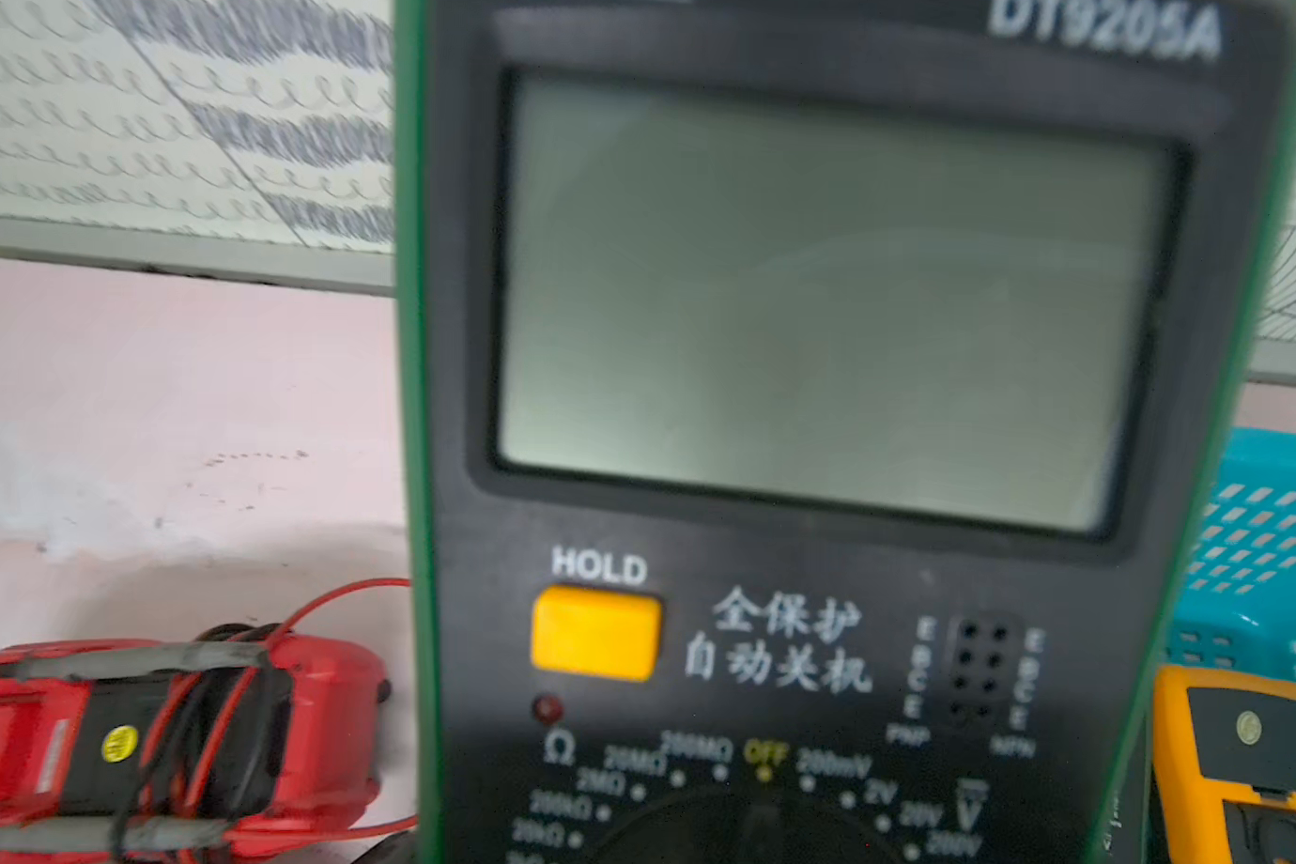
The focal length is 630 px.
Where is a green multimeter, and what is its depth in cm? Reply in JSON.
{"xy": [835, 212], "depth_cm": 5.8}
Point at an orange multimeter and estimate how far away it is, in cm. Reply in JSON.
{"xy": [1260, 839], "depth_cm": 24.2}
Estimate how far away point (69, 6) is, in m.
0.27
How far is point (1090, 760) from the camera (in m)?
0.07
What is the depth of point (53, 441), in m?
0.34
